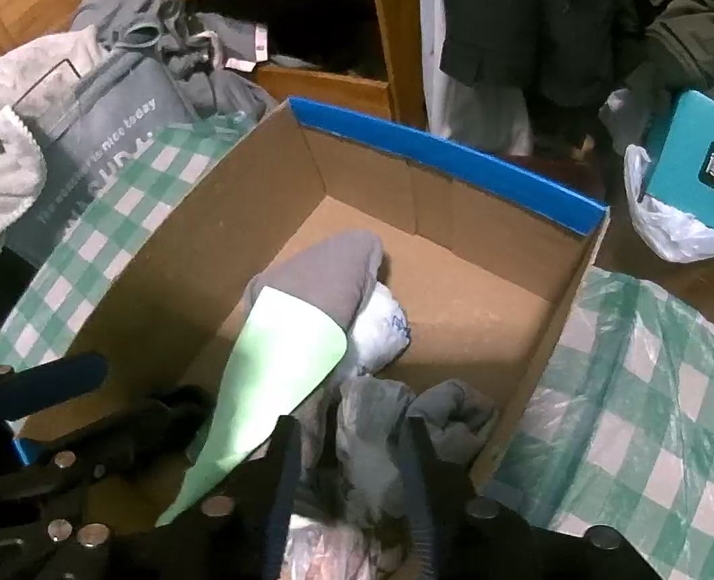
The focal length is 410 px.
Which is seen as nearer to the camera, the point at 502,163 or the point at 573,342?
the point at 502,163

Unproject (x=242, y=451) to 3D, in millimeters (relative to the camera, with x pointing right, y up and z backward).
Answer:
(-55, -76, -182)

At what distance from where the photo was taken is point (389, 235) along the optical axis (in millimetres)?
331

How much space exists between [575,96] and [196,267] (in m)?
0.459

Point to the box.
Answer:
[555,322]

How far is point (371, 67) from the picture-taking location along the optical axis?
3.009 ft

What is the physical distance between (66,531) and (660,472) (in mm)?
311

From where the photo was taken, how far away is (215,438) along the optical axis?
19.9 cm

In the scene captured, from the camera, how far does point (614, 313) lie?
0.254 meters

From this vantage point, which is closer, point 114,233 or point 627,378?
point 627,378

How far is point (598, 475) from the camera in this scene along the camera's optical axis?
0.206 m

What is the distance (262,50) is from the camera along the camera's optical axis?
2.590 ft

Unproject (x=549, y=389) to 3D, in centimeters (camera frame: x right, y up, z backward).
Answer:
(12.7, -6.3, -24.6)

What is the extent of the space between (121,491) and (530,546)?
0.285m

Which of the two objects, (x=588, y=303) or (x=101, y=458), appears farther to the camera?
(x=588, y=303)

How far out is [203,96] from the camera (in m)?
0.749

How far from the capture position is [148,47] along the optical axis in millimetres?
445

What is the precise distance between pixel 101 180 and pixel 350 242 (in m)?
0.409
